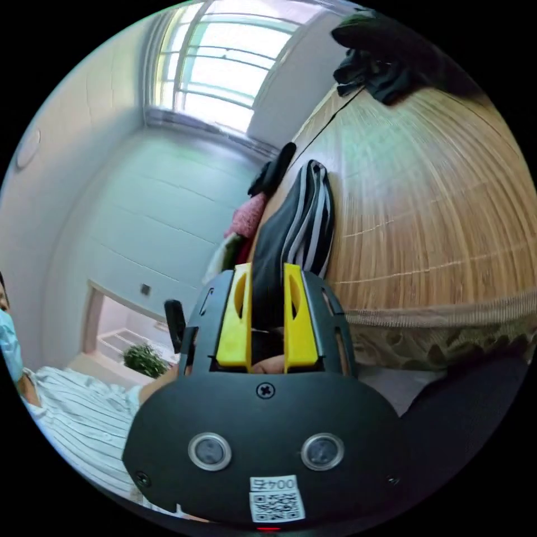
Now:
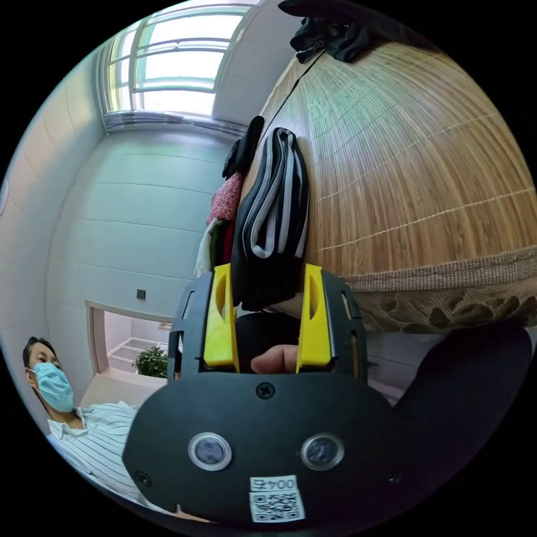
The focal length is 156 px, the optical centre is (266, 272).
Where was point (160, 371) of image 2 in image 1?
[145, 368]
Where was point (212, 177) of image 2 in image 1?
[238, 193]
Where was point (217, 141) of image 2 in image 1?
[247, 158]
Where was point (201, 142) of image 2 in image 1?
[232, 157]
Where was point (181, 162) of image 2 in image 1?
[210, 172]
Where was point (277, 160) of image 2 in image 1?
[310, 193]
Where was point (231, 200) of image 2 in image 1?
[252, 219]
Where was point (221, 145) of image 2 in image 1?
[251, 164]
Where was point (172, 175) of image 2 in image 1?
[200, 182]
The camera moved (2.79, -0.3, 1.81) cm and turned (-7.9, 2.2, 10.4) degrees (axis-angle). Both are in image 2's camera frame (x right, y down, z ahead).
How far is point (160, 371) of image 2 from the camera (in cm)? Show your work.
Match in image 1: (145, 368)
Lens distortion: too large to triangulate
Estimated depth ≈ 256.9 cm
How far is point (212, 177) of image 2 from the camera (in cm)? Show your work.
Match in image 1: (238, 193)
Lens distortion: too large to triangulate
Estimated depth ≈ 209.1 cm
